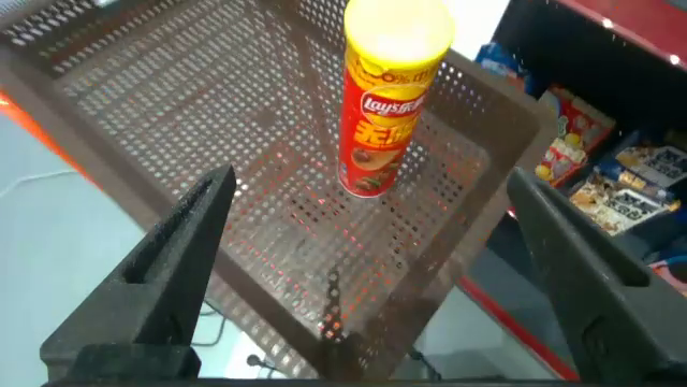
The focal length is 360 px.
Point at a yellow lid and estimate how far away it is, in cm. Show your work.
Location: (399, 30)
Opposite edges: (346, 34), (453, 34)
Span in the image = 453 - 346 = 107 px
Physical span ≈ 6.9 cm
Depth = focal length · physical span / span in the image = 360 · 6.9 / 107 = 23.2 cm
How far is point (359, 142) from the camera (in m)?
0.317
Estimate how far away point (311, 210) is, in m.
0.403
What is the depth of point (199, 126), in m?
0.438
